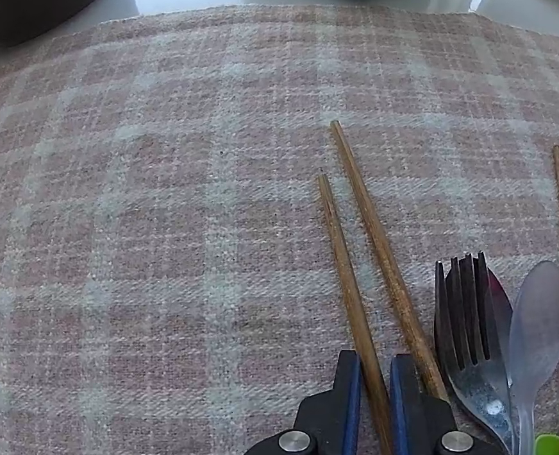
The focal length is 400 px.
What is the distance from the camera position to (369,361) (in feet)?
0.398

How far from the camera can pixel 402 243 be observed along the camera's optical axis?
0.471ft

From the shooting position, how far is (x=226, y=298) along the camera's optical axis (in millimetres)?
135

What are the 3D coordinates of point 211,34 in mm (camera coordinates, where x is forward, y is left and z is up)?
(212, 45, 113)

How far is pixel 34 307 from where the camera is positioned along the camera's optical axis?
13.5cm

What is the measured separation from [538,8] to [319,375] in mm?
361

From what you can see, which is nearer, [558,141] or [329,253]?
[329,253]

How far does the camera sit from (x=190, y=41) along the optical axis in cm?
20.9

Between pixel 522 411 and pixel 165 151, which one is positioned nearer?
pixel 522 411

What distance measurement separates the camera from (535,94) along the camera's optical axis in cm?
19.0

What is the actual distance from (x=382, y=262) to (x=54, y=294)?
12.9 centimetres

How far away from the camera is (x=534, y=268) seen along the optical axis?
13.4 cm

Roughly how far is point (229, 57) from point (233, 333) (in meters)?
0.145

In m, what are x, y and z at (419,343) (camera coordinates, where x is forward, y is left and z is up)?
(0.121, -0.046, -0.039)

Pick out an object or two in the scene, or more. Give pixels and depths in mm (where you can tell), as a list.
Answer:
- fork (463, 303): 121 mm
- outer chopstick (342, 258): 141 mm
- checked cloth (114, 245): 147 mm
- clear spoon (540, 309)

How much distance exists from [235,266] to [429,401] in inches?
3.18

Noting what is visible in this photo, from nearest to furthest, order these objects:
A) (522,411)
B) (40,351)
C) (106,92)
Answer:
1. (522,411)
2. (40,351)
3. (106,92)

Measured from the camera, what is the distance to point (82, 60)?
0.682 feet
